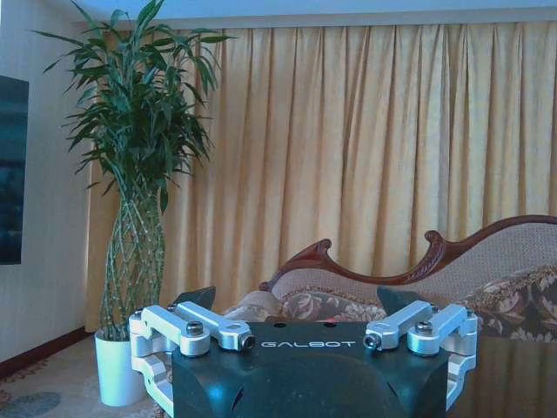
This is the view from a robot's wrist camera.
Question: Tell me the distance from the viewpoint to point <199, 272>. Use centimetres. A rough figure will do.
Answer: Approximately 248 cm.

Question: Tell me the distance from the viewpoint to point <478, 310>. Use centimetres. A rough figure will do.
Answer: Approximately 148 cm.

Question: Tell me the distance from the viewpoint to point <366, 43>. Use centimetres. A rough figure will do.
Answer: Approximately 237 cm.

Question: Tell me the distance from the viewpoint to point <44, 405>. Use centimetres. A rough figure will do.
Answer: Approximately 174 cm.

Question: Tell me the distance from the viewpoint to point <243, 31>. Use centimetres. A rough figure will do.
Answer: Approximately 247 cm.

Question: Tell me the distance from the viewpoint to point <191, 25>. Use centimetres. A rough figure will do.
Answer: Approximately 245 cm.

